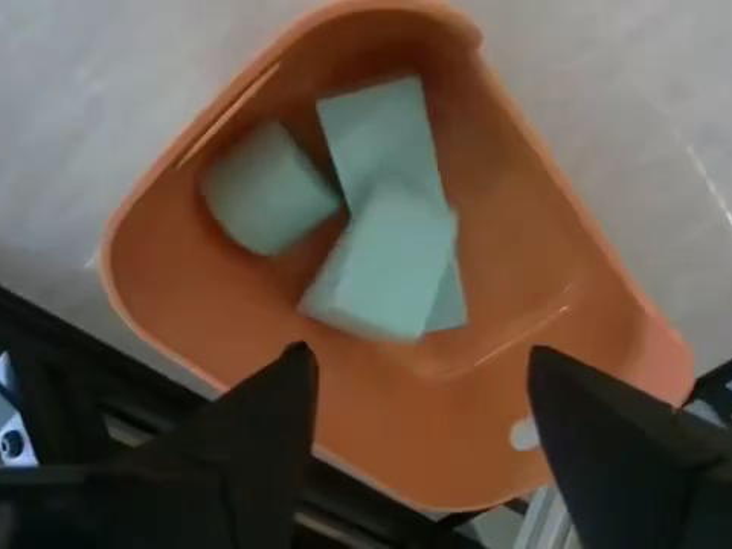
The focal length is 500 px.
the spot at <624, 40> vs the spot at <516, 427> farther: spot at <516, 427>
camera depth of the spot at <345, 418> (mm): 177
the spot at <549, 349>/the spot at <443, 84> farther from lens: spot at <443, 84>
foreground pick, the spot at <586, 485> vs the spot at <607, 32>: spot at <586, 485>
Euclidean the spot at <624, 40>–the spot at <586, 485> (mm): 140
the spot at <549, 349> distance from the spot at <516, 427> (mm): 96
